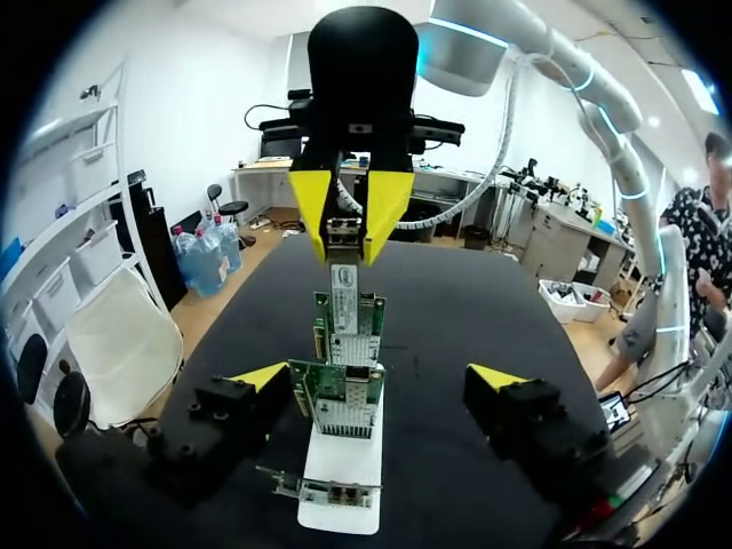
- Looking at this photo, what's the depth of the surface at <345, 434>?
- Somewhere near 0.21 meters.
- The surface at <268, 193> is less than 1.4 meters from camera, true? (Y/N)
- N
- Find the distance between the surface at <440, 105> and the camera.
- The depth is 2.20 meters.
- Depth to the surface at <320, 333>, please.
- The surface at <320, 333> sits about 0.24 meters away.
